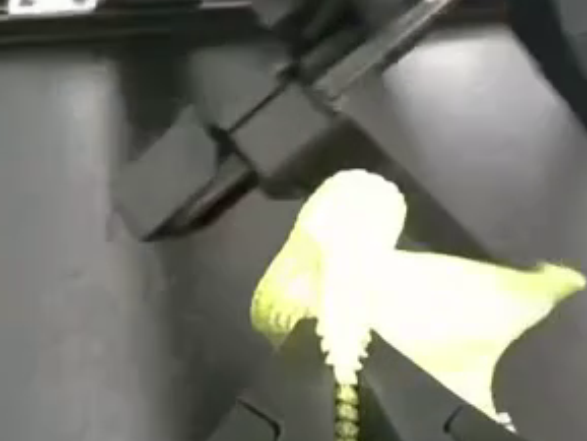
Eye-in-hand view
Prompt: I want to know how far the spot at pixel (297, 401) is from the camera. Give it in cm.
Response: Close to 7 centimetres.

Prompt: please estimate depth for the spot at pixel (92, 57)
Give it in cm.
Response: That's 38 centimetres.

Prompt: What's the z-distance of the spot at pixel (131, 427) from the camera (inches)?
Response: 8 inches or so.

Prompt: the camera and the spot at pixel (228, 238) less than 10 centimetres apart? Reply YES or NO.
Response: NO

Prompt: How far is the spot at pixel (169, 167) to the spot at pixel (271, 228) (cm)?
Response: approx 11 centimetres

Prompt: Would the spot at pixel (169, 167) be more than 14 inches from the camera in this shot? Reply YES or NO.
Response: NO

